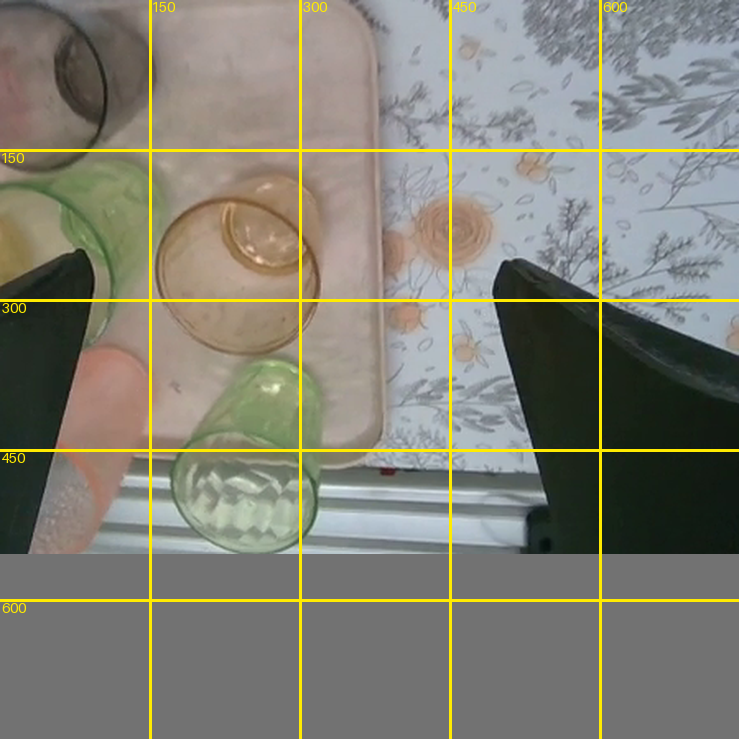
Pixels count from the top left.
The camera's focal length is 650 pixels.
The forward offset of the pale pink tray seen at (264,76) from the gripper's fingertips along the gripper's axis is 18 cm.
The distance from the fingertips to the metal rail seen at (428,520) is 31 cm.
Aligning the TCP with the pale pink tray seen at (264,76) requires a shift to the left.
